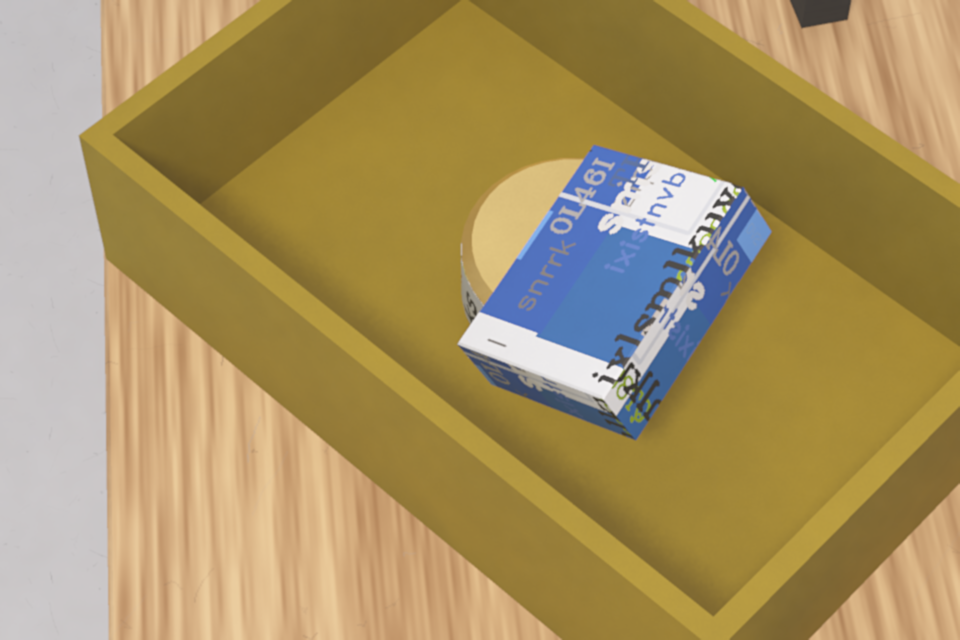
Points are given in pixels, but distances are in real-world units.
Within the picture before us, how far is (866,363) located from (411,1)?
0.237 m

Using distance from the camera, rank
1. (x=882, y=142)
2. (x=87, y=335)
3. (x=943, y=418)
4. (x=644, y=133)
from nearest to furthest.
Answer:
(x=943, y=418)
(x=882, y=142)
(x=644, y=133)
(x=87, y=335)

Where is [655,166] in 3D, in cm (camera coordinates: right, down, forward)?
(6.1, -5.4, 82.0)

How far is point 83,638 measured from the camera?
5.123ft

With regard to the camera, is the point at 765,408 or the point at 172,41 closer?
the point at 765,408

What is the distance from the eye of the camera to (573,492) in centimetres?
84.3

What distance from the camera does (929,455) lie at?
0.787m

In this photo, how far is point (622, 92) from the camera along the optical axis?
0.938 meters

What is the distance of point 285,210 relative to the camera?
91.6 centimetres

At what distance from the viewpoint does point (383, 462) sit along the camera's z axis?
830mm

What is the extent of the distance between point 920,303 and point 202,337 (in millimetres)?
270

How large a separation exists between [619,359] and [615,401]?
1.4cm

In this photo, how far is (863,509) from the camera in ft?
2.500

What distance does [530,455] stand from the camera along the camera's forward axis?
85.2cm

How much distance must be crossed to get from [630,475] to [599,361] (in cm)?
8.0

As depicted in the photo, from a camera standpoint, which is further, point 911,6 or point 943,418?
point 911,6

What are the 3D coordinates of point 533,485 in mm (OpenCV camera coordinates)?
(17, 54, 761)
